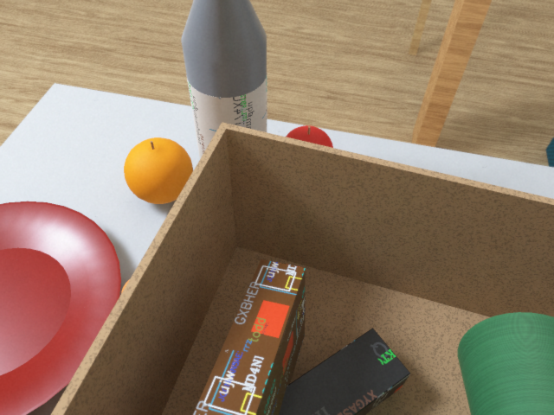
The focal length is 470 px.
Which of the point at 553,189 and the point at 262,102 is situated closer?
the point at 262,102

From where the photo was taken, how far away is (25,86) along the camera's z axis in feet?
6.668

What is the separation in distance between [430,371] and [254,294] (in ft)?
0.625

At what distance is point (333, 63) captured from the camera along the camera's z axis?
2.177 m

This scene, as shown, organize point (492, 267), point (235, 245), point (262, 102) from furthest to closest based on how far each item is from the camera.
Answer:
point (235, 245), point (262, 102), point (492, 267)

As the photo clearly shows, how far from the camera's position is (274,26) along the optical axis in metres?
2.363

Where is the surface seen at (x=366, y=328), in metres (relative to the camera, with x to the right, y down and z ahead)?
(0.085, 0.115, 0.448)

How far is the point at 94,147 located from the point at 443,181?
1.427ft

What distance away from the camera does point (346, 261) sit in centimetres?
46.1

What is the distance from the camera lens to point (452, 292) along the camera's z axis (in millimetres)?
446

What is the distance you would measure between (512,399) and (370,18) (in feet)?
7.979

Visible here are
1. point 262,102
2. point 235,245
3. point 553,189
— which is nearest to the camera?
point 262,102

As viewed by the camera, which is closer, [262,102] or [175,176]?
[262,102]

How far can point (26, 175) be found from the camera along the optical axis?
565mm

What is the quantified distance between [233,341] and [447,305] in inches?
9.60

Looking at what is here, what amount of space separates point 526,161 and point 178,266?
1.798 metres

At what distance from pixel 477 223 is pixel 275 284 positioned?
0.535ft

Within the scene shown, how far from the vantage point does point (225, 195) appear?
0.417 meters

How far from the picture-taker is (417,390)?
41.3 cm

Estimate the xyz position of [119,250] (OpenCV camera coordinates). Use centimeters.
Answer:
(-16.7, 4.5, 50.1)

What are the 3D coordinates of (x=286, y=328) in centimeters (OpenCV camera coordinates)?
(0.7, 8.5, 33.3)

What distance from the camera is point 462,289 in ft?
1.433

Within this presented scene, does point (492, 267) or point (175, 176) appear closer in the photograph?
point (492, 267)
